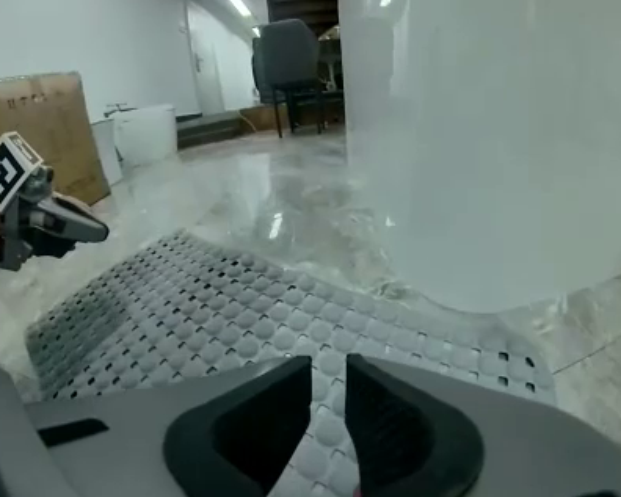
Q1. Which is closer: the surface at x=188, y=57, the surface at x=143, y=149?
A1. the surface at x=143, y=149

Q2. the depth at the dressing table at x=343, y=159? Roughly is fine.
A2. not in view

Q3. how much further is the surface at x=140, y=55 than the surface at x=151, y=272 from the cam
Roughly is fine.
A3. 149 centimetres

Q4. What's the z-distance of the mat at x=187, y=300 from the camera? Roughly is fine.
A4. 32 centimetres

